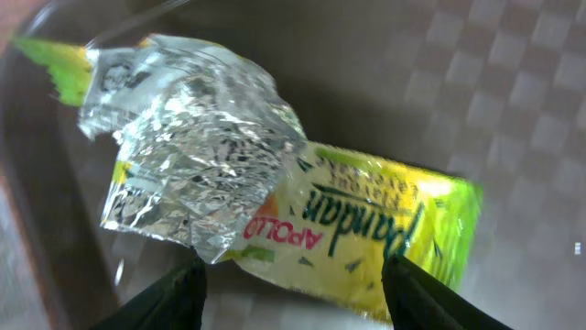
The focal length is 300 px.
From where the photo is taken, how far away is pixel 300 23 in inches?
4.73

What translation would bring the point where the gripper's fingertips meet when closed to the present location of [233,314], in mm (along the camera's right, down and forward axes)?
(-23, 24, 20)

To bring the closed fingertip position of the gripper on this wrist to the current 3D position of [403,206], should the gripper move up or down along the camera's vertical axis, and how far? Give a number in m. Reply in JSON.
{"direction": "up", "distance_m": 0.019}

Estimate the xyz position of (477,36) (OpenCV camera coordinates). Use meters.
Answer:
(0.070, -0.050, 0.114)

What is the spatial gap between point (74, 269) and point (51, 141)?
5.4 cm

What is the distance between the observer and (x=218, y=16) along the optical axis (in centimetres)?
12.3

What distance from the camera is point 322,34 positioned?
119 millimetres

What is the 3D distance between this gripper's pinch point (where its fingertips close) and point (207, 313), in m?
0.046

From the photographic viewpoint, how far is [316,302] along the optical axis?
113 mm

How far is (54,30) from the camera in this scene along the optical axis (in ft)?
0.418

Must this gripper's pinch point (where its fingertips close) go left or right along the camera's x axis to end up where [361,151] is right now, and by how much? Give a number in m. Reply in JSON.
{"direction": "right", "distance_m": 0.026}

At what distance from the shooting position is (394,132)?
11.5 centimetres

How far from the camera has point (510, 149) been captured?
0.111 meters

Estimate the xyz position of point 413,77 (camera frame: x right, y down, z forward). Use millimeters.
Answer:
(46, -34, 115)

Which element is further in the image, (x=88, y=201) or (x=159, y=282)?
(x=88, y=201)

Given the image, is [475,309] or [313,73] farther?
[313,73]

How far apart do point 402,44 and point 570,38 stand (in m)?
0.062

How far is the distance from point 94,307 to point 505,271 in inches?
6.29

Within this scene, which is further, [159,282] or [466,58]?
[466,58]

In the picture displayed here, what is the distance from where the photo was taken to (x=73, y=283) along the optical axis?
0.393 ft

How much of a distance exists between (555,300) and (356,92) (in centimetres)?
10.5

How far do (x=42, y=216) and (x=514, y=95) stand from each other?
0.193 meters

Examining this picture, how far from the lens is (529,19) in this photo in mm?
113

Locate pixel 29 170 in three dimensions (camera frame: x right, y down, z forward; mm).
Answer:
(-109, 2, 120)

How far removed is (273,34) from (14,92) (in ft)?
0.357
